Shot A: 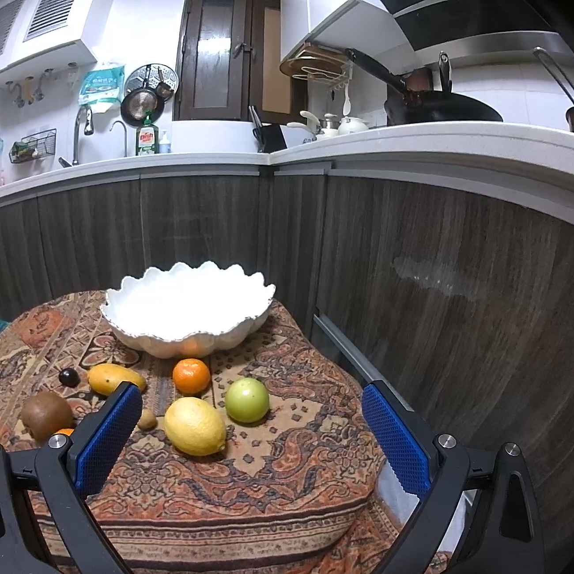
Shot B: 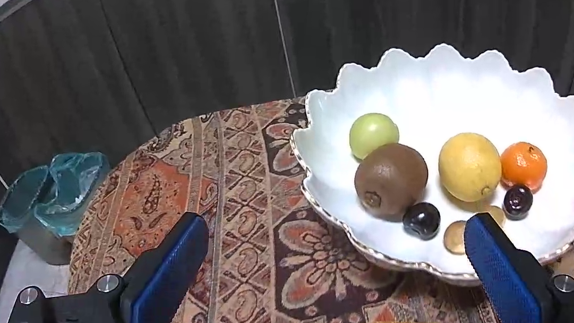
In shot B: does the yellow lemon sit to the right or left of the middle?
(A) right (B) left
A
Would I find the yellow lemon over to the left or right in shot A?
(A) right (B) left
B
